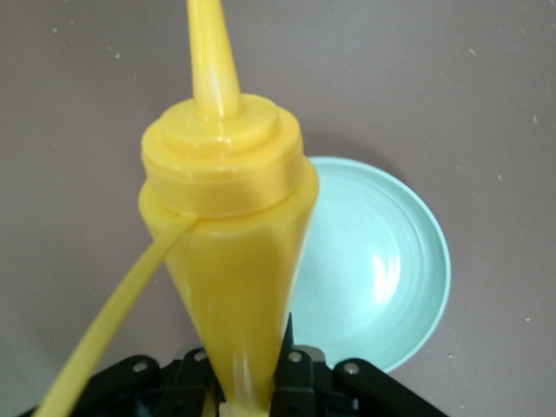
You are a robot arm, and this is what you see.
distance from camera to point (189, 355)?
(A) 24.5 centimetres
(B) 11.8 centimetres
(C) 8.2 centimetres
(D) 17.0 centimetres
(B)
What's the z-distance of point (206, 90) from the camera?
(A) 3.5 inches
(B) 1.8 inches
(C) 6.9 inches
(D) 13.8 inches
(A)
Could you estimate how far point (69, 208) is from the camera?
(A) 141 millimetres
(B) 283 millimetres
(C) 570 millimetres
(B)
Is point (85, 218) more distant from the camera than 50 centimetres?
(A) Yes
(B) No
(B)
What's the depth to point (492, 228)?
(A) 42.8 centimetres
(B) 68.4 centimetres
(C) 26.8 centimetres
(C)
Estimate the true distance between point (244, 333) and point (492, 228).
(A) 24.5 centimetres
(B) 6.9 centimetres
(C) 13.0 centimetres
(A)
